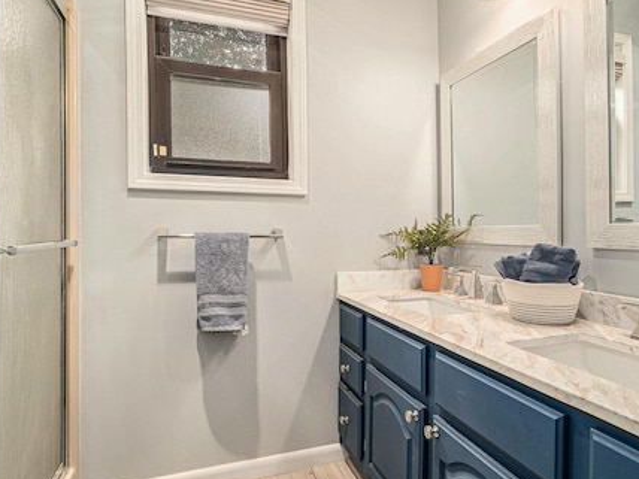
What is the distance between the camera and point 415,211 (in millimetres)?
2014

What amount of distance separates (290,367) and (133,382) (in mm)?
646

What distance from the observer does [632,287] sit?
114 centimetres

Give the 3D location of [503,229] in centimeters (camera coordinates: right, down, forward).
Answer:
(76, -4, 162)

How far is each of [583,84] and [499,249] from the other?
2.26 ft

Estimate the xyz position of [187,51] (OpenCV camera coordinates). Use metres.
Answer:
(-0.57, -0.82, 1.77)

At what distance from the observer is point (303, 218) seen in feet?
6.09

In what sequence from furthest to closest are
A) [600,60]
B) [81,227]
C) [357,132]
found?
[357,132] → [81,227] → [600,60]

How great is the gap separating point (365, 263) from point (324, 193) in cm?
39

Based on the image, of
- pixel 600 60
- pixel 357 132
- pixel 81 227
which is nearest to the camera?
pixel 600 60

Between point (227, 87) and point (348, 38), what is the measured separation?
0.62 metres

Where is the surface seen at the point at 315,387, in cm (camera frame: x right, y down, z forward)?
(-1, 69, 190)

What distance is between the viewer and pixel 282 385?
1.86m

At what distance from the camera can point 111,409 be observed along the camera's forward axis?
1.66 meters

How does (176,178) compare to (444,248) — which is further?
(444,248)

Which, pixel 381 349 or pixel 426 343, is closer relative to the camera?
pixel 426 343

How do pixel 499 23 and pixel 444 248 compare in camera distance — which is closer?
pixel 499 23

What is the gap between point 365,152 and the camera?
1.93 metres

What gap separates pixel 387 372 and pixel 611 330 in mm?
711

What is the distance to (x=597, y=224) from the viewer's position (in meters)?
1.22

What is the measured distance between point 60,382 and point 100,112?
3.39 ft

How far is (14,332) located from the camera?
3.85 ft

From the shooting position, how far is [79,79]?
160 centimetres
